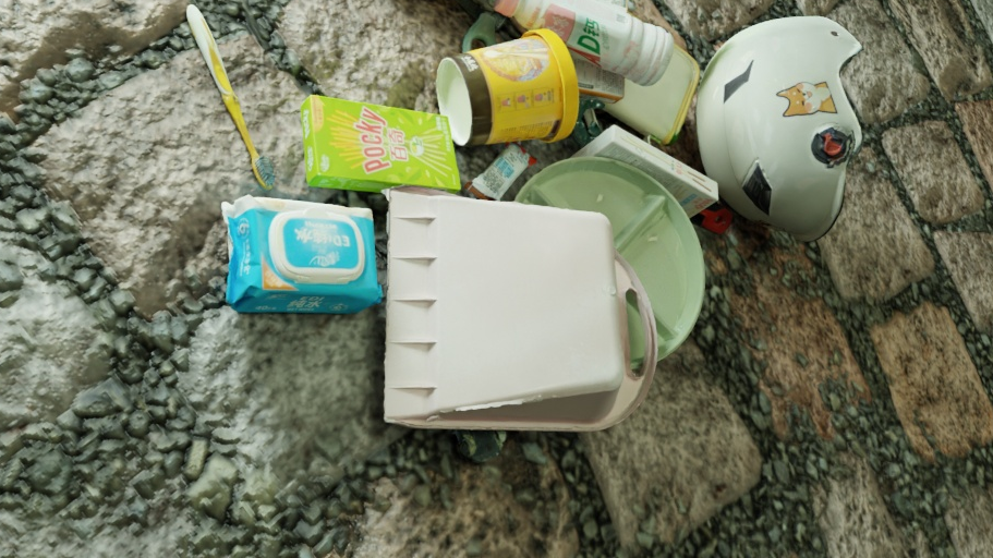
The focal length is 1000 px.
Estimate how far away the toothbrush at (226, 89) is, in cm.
90.6
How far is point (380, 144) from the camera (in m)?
0.960
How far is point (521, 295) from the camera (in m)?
0.871
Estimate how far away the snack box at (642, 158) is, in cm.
112.6
